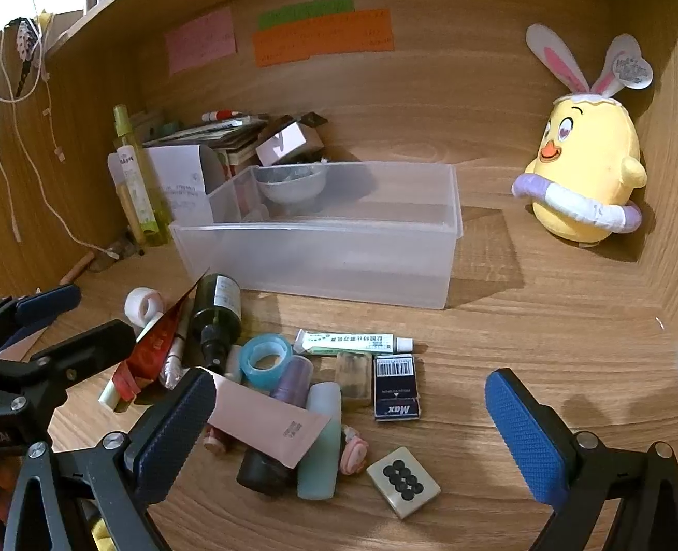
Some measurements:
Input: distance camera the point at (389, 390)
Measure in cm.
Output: Around 19.2 centimetres.
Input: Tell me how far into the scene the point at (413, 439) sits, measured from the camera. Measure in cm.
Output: Roughly 16.8 centimetres from the viewpoint.
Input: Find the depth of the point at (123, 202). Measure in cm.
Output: The depth is 39.8 centimetres.
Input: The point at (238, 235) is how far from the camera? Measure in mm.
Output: It's 260 millimetres away.
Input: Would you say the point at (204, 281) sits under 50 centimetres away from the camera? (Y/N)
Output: Y
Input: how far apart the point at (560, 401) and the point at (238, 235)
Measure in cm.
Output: approx 27.8 centimetres
